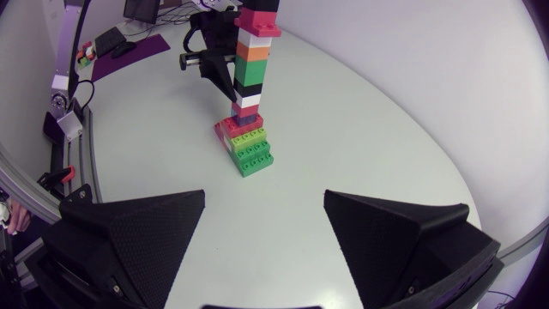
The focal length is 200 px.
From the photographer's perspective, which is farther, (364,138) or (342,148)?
(364,138)

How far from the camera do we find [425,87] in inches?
18.82

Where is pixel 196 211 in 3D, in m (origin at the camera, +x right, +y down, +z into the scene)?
(-0.040, 0.038, 0.101)

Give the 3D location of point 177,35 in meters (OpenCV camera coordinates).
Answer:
(-0.402, -0.491, 0.715)

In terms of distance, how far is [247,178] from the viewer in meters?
0.347

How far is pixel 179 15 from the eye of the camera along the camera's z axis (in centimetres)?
91.9

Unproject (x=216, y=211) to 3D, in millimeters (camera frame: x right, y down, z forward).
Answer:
(-83, 110, 301)

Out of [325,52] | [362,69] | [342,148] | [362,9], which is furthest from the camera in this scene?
[325,52]

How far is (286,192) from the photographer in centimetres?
33.9

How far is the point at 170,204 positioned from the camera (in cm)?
7.3

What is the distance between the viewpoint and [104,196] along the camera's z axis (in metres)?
0.270

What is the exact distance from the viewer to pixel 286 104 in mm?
485

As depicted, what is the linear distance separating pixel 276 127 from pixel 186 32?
2.295ft

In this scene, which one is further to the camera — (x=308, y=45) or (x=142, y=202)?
(x=308, y=45)

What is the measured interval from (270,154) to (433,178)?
0.475 m

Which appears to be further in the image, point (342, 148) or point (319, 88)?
point (319, 88)

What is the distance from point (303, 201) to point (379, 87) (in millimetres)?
566

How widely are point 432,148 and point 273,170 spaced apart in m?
0.550

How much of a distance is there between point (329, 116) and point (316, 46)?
0.468 m

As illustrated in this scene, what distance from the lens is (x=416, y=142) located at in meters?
0.479

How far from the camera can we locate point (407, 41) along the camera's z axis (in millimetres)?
456

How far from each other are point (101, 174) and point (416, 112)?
936mm

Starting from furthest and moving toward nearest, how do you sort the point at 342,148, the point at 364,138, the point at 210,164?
the point at 364,138, the point at 342,148, the point at 210,164
